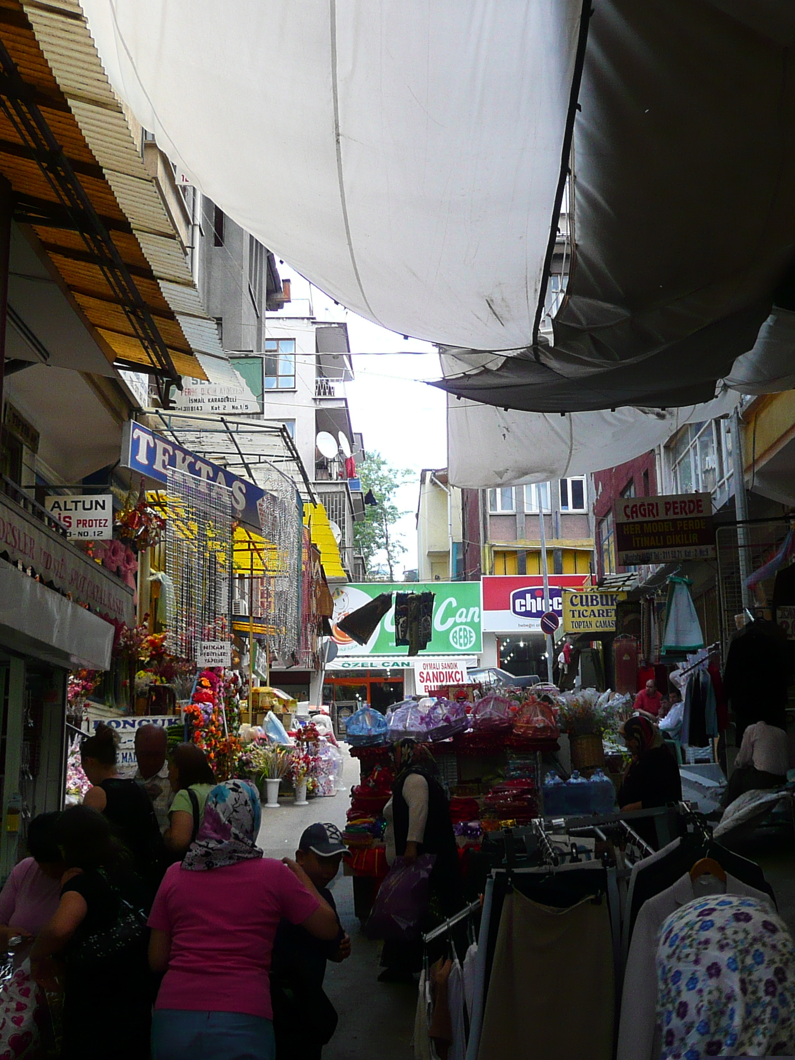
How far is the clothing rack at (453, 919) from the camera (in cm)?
501.2
